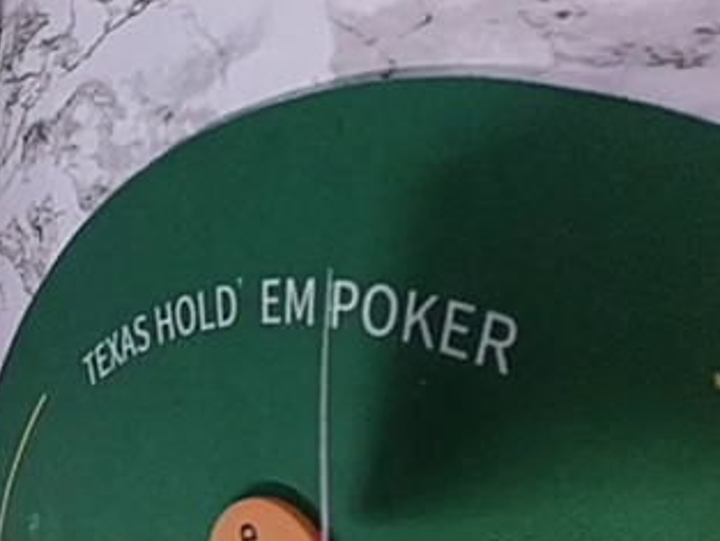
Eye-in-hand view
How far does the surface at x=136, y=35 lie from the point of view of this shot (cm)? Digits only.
25
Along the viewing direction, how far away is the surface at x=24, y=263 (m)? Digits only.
0.30
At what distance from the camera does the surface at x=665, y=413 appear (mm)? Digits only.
120
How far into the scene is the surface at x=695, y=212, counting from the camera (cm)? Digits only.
12
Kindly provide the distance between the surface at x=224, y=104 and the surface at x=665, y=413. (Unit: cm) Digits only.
14
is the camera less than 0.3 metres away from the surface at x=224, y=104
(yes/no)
Yes
